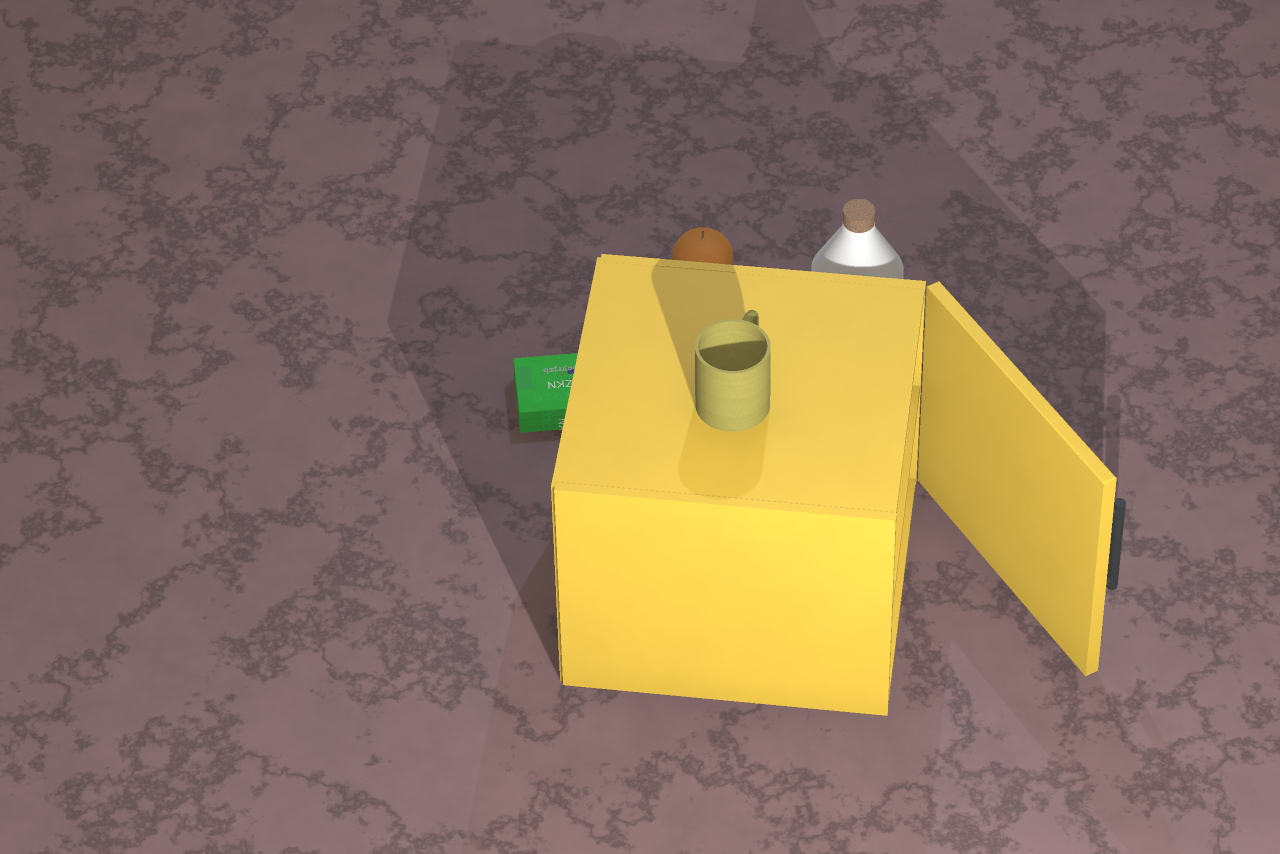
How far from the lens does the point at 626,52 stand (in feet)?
15.15

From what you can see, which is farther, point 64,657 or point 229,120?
point 229,120

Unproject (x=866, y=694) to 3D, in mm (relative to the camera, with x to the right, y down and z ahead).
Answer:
(211, 249, 3962)

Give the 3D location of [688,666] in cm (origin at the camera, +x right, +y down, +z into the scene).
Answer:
(4.5, 22.3, 396.8)

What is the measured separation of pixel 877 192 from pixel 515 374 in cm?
47.1

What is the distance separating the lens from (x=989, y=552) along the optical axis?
13.426 feet

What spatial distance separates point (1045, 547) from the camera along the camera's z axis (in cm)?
397.3

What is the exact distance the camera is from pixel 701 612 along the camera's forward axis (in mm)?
3909

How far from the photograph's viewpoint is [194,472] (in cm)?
420.6

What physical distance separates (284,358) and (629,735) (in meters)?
0.60

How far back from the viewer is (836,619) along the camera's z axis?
3.89 meters

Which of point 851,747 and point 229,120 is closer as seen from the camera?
point 851,747

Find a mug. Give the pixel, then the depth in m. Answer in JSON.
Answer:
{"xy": [733, 373], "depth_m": 3.803}

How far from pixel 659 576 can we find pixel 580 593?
3.19 inches

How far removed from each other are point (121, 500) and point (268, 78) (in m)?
0.62

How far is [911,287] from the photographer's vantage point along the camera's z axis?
13.058 ft

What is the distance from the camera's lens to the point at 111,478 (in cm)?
420.2
